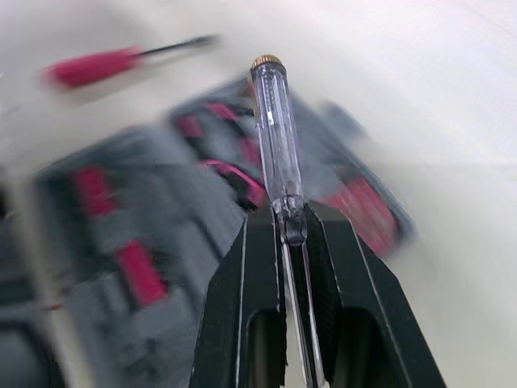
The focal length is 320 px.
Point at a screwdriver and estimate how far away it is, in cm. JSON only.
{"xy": [83, 70], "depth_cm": 30.6}
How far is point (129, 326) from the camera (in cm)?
20.4
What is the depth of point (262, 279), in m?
0.061
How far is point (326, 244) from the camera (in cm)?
6.8
